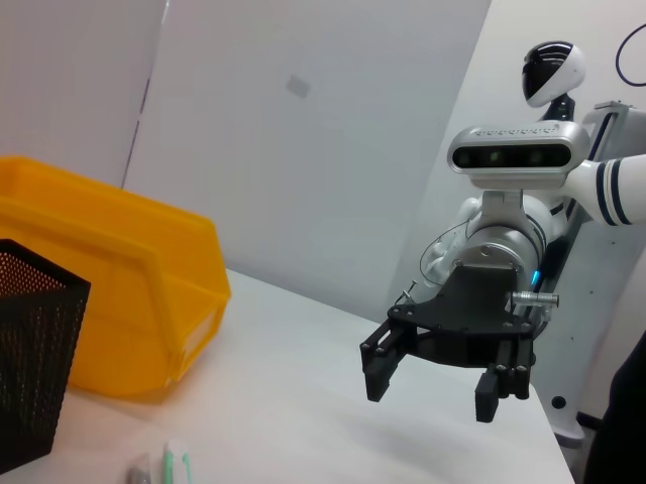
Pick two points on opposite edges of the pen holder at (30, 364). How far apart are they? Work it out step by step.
Real size ≈ 11.6 cm
Edge pixels: (44, 258), (44, 455)
Apparent size = 455 − 258 = 197 px
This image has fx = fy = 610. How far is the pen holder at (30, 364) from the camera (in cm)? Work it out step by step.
Depth = focal length × real size / apparent size = 610 × 11.6 / 197 = 35.9 cm
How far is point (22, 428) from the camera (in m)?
0.341
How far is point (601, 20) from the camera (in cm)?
224.1
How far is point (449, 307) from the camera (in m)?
0.440
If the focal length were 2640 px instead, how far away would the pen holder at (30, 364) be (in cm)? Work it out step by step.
Depth = focal length × real size / apparent size = 2640 × 11.6 / 197 = 155.5 cm
